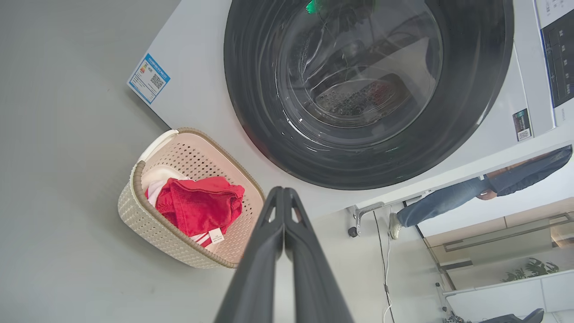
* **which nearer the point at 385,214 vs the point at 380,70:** point at 380,70
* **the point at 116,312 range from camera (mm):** 347
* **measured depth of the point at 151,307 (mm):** 390
